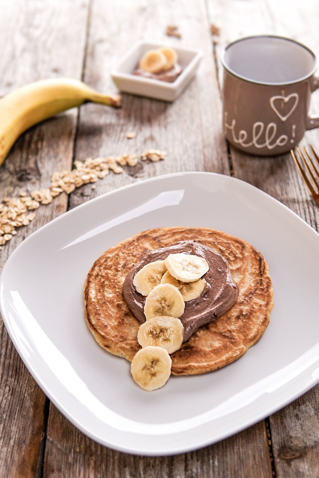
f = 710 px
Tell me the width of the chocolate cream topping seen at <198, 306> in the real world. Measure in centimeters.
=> 8.7cm
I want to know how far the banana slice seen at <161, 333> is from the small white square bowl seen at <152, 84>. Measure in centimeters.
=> 38.3cm
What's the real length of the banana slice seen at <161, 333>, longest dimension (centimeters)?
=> 3.3cm
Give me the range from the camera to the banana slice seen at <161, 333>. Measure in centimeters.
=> 50.3cm
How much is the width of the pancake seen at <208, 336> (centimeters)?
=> 14.3cm
